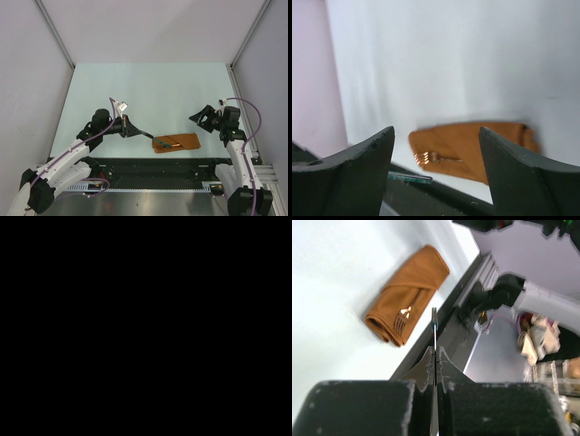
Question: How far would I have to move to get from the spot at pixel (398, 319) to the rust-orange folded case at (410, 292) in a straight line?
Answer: Roughly 6.5cm

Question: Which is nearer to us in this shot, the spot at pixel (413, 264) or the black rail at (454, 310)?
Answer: The spot at pixel (413, 264)

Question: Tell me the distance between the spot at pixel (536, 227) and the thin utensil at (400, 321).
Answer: Roughly 59.6cm

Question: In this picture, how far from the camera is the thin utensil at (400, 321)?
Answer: Roughly 32.3cm

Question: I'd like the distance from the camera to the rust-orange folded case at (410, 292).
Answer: Roughly 35.1cm

